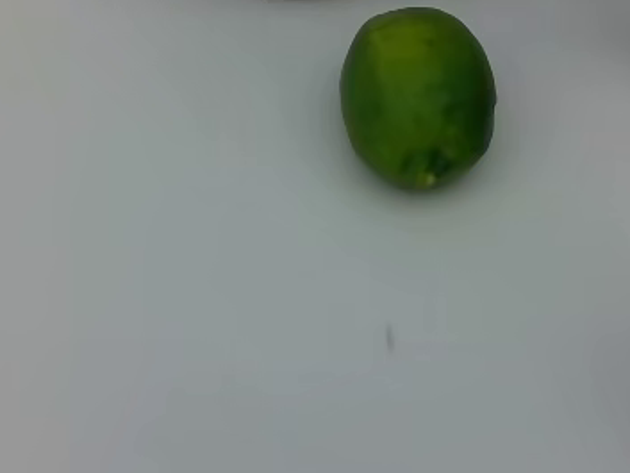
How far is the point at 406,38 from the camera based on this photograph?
0.425m

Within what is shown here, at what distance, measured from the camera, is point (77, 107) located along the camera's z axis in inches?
19.10

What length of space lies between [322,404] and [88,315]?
9.8 centimetres

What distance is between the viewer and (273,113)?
48.1 centimetres

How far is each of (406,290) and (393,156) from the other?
0.173 feet

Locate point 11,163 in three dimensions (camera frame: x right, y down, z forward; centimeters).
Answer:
(-13.0, -3.1, 46.5)

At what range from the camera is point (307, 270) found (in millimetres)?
429

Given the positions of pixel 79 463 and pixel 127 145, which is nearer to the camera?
pixel 79 463

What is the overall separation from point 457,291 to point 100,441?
14.5 cm

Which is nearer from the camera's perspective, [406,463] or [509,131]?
[406,463]

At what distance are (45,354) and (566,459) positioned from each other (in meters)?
0.192

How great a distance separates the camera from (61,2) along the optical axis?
52.8 centimetres

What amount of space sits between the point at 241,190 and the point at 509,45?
0.149 metres

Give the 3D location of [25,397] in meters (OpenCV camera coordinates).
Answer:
(-0.105, 0.058, 0.396)

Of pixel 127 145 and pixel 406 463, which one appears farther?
pixel 127 145

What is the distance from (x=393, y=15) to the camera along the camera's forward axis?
0.442 meters

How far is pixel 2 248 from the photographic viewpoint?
1.434 ft

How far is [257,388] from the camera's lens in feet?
1.302

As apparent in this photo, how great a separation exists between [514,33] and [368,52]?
111mm

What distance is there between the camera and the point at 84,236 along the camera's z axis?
0.440 m

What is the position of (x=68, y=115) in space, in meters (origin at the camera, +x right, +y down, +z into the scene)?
(-0.110, -0.054, 0.482)
